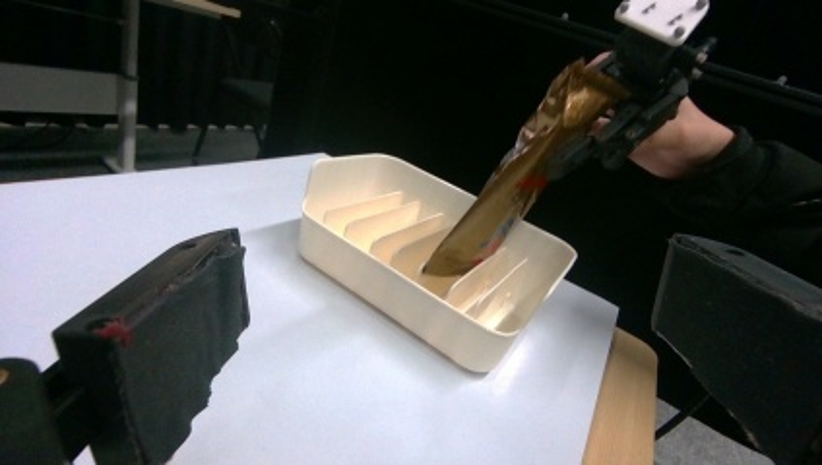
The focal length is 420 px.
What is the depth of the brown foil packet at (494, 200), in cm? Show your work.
Actual span ~ 20.7 cm
Endpoints: (432, 274), (601, 75)
Span in the image = sqrt((601 - 432)**2 + (274 - 75)**2) = 261 px
Depth = focal length * actual span / span in the image = 420 * 20.7 / 261 = 33.3 cm
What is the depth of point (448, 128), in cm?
130.1
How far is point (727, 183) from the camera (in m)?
0.376
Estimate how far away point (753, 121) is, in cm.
97.8
